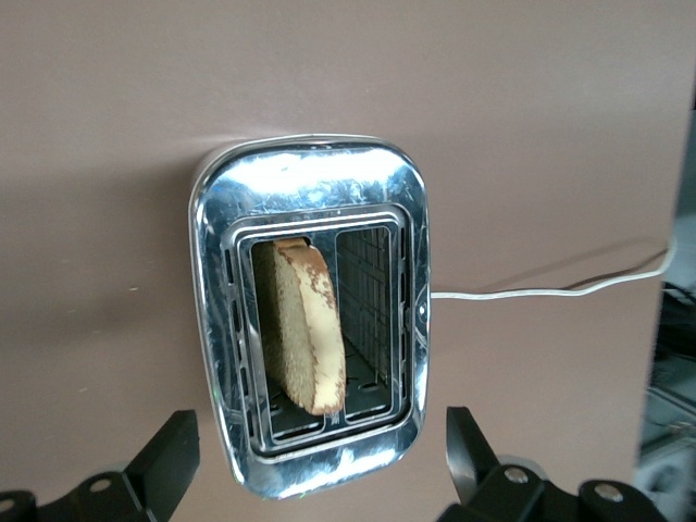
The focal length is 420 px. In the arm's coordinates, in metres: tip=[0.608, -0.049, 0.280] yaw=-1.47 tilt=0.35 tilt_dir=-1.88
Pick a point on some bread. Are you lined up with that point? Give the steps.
Bread: at (300, 326)
Where the gripper would land: (274, 313)
Gap right in the image ≈ 0.009 m
Gap up in the image ≈ 0.005 m (as if seen from straight overhead; perspective puts the point's pixel below the landing spot)
Image right, in the arm's axes = (cos(yaw), sin(yaw)) = (cos(-1.47), sin(-1.47)) = (0.101, -0.995)
Image up, in the arm's axes = (-sin(yaw), cos(yaw)) = (0.995, 0.101)
Move = gap right × image right + gap up × image up = 0.009 × (0.101, -0.995) + 0.005 × (0.995, 0.101) = (0.006, -0.008) m
Goal = tip + move = (0.608, -0.049) + (0.006, -0.008) = (0.614, -0.057) m
Length of the move = √(0.006² + (-0.008)²) = 0.010 m
Lined up (within 0.02 m)? 0.010 < 0.02, so yes
